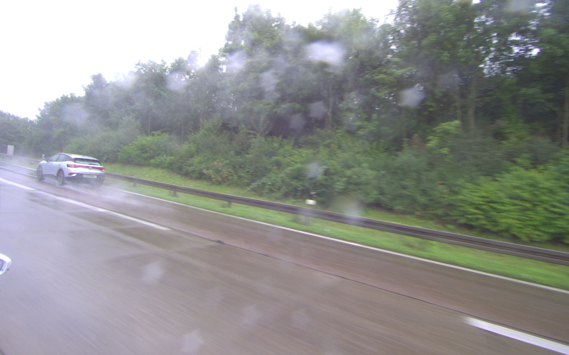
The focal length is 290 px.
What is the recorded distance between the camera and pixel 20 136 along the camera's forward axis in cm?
6519

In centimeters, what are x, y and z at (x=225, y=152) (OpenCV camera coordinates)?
(-454, -241, 2203)

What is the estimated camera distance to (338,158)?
1686 cm

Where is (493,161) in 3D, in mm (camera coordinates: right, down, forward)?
(9585, -1040, 13506)

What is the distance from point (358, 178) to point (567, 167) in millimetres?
7960

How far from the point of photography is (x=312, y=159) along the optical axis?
58.8ft

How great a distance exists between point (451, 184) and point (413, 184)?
1.56m

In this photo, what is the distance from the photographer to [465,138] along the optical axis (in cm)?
1578

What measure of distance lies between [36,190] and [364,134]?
18827mm

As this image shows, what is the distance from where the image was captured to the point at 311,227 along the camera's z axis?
416 inches

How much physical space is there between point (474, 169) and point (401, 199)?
11.1 feet

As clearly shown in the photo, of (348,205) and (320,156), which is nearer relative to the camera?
(348,205)

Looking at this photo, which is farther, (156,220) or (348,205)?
(348,205)

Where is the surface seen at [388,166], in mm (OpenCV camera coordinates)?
(5384, -929, 15378)

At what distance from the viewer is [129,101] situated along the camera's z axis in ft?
128

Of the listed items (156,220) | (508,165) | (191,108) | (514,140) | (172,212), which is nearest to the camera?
(156,220)

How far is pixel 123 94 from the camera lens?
37.9m

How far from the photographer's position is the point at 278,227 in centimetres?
1046

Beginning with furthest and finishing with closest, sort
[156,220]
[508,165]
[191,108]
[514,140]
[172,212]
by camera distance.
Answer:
1. [191,108]
2. [514,140]
3. [508,165]
4. [172,212]
5. [156,220]

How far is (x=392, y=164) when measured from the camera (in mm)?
15299

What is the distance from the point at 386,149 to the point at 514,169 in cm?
759

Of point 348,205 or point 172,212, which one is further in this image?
point 348,205

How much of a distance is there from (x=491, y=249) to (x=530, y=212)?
5102mm
